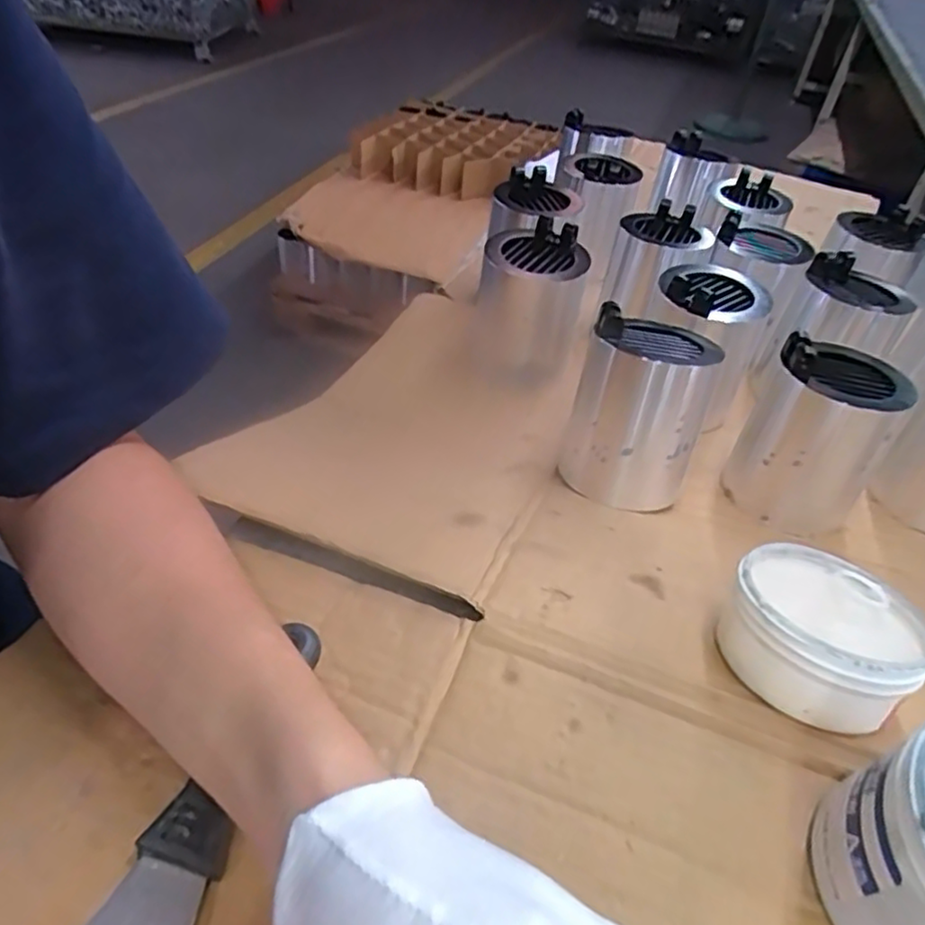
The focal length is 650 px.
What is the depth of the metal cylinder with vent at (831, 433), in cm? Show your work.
Edges: (861, 352), (764, 522)
Physical span: about 13.8 cm
Span in pixels = sqrt((861 - 764)^2 + (522 - 352)^2) = 196 px
Depth = focal length * physical span / span in pixels = 650 * 13.8 / 196 = 45.8 cm
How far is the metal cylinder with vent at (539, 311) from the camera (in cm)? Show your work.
Edges: (546, 218), (508, 382)
Physical span: about 14.7 cm
Span in pixels = sqrt((546 - 508)^2 + (382 - 218)^2) = 168 px
Depth = focal length * physical span / span in pixels = 650 * 14.7 / 168 = 56.9 cm
